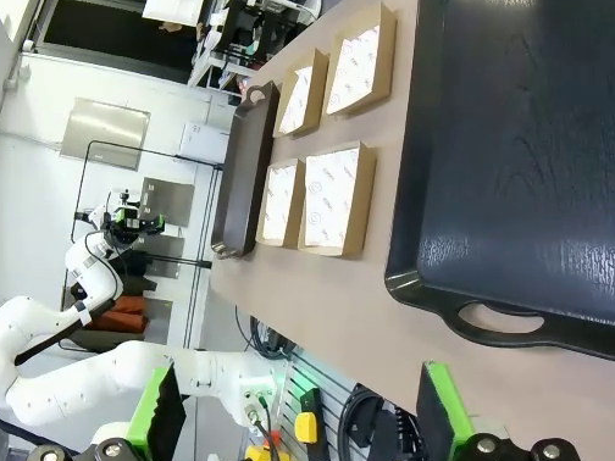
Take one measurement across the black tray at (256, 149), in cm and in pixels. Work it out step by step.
Real size ~ 40.2 cm
Opposite edges: (229, 256), (261, 87)
Apparent size = sqrt((261 - 229)**2 + (256 - 87)**2) = 172 px
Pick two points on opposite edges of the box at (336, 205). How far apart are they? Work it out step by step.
Real size ~ 14.9 cm
Opposite edges: (332, 255), (342, 145)
Apparent size = sqrt((342 - 332)**2 + (255 - 145)**2) = 110 px
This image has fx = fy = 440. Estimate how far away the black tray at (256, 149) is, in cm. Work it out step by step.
Depth = focal length * real size / apparent size = 440 * 40.2 / 172 = 102.8 cm
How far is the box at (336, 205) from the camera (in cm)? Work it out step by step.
Depth = focal length * real size / apparent size = 440 * 14.9 / 110 = 59.6 cm
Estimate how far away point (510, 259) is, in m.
0.329
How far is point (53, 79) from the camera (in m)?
3.434
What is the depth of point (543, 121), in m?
0.309
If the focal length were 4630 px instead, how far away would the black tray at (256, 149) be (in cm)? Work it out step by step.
Depth = focal length * real size / apparent size = 4630 * 40.2 / 172 = 1082.1 cm
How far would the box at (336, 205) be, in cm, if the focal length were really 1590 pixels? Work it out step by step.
Depth = focal length * real size / apparent size = 1590 * 14.9 / 110 = 215.4 cm
